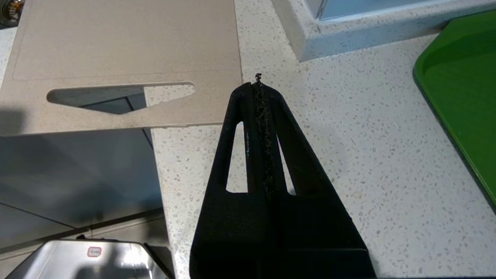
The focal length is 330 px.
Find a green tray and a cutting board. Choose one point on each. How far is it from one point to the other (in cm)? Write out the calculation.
Green tray: at (480, 67), depth ≈ 36.6 cm
Cutting board: at (128, 25), depth ≈ 38.3 cm
Offset across the image ≈ 40.8 cm
Depth offset = 38.3 − 36.6 = 1.7 cm
Straight-line distance = √(offset across the image² + depth offset²) = √(40.8² + 1.7²) = 40.8 cm
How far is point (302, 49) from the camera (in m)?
0.348
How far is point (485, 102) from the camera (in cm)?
34.5
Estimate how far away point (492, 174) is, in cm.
30.2
